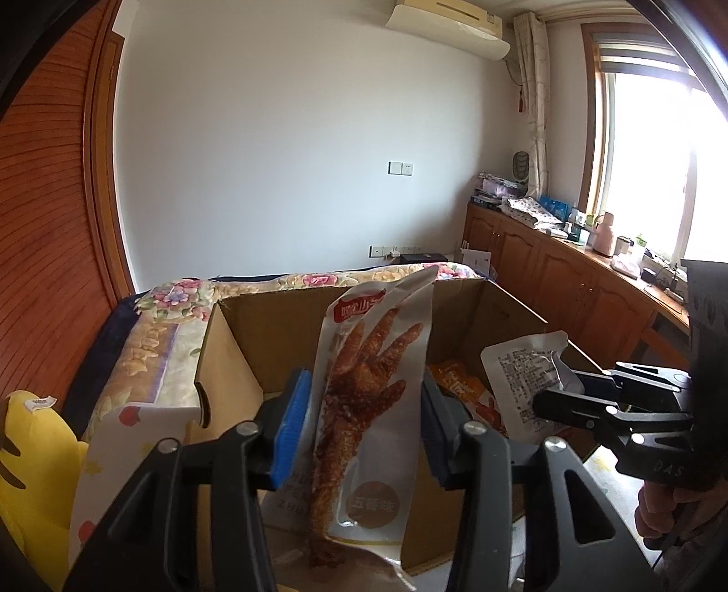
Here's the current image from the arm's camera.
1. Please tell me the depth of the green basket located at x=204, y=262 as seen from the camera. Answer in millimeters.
no green basket visible
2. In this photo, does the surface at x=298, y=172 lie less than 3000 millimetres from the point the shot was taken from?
yep
